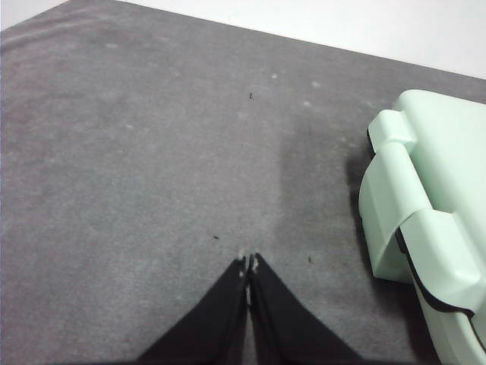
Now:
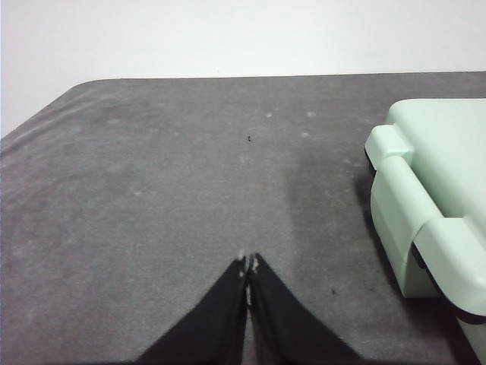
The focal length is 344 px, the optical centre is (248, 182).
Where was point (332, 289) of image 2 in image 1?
[309, 257]
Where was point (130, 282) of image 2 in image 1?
[112, 213]
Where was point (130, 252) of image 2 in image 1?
[115, 184]
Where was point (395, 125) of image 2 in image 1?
[402, 113]
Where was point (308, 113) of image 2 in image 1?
[313, 83]
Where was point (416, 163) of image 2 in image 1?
[416, 153]
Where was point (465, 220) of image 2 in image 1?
[453, 216]
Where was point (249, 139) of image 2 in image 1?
[250, 96]
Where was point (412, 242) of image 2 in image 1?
[398, 228]
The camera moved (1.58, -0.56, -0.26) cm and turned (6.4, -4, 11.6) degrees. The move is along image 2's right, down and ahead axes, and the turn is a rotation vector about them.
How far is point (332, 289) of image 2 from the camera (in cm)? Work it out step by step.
In image 1: (309, 257)
Lens distortion: small
Without the rotation = (309, 257) rotated by (-6.4, 4, -11.6) degrees = (355, 283)
Shift in x = 355 − 332 = 23 px
Pixels from centre = 355 − 248 = 107 px
Depth = (focal length × move right − pixels from centre × move ahead) / shift = (344 × 1.58 − 107 × (-0.26)) / 23 = (543.52 − (-27.82)) / 23 = 571.34 / 23 = 24.8 cm
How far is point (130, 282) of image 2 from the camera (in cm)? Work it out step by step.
In image 1: (112, 213)
Lens distortion: small
Without the rotation = (112, 213) rotated by (-6.4, 4, -11.6) degrees = (149, 275)
Shift in x = 149 − 130 = 19 px
Pixels from centre = 149 − 248 = -99 px
Depth = (focal length × move right − pixels from centre × move ahead) / shift = (344 × 1.58 − (-99) × (-0.26)) / 19 = (543.52 − 25.74) / 19 = 517.78 / 19 = 27.3 cm
